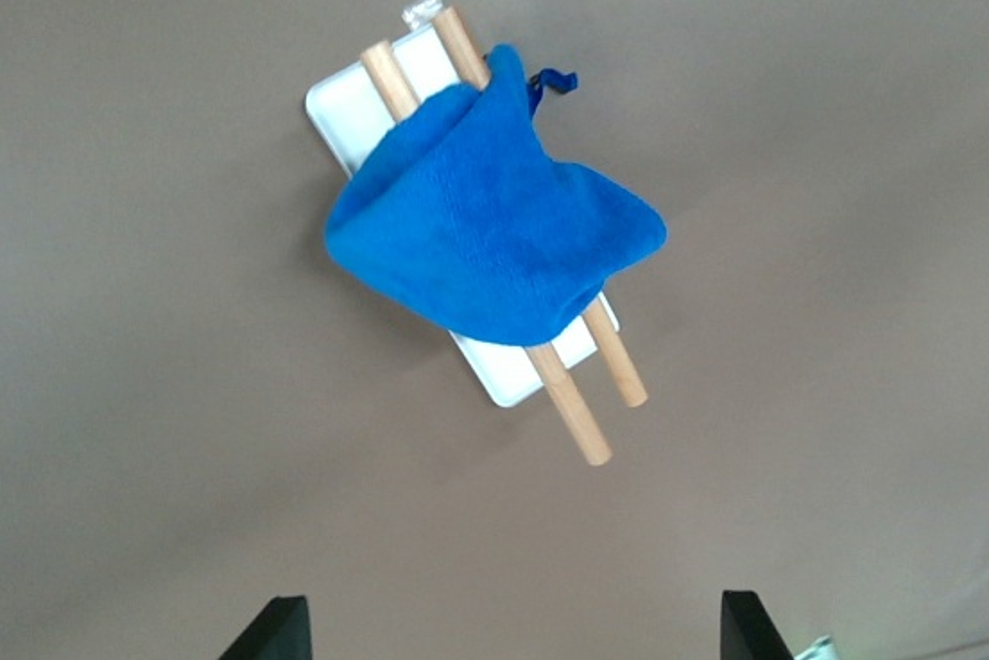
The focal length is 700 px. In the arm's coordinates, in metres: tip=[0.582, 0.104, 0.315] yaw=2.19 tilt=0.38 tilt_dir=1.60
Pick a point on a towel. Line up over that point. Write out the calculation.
Towel: at (491, 237)
Going straight down, the gripper lands at: (391, 306)
Offset right in the picture: about 0.038 m
Offset up in the picture: about 0.062 m
Picture right, in the arm's axes = (cos(yaw), sin(yaw)) = (cos(2.19), sin(2.19)) = (-0.580, 0.814)
Picture up, in the arm's axes = (-sin(yaw), cos(yaw)) = (-0.814, -0.580)
Move = offset right * picture right + offset up * picture up = 0.038 * (-0.580, 0.814) + 0.062 * (-0.814, -0.580) = (-0.073, -0.005) m
New position = tip + move = (0.582, 0.104) + (-0.073, -0.005) = (0.509, 0.099) m
Length of the move = sqrt((-0.073)^2 + (-0.005)^2) = 0.073 m
Lined up before moving (within 0.02 m)? 0.073 >= 0.02, so no
